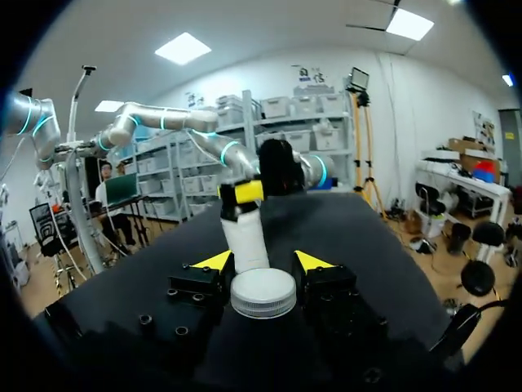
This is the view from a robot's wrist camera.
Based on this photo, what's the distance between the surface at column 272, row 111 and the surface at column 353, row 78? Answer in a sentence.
It comes to 0.94 metres.
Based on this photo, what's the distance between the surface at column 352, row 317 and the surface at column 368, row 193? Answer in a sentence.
It comes to 2.24 metres.
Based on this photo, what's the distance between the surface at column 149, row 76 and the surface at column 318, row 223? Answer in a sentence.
It comes to 3.31 metres.
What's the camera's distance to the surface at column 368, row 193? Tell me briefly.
Approximately 1.91 metres.
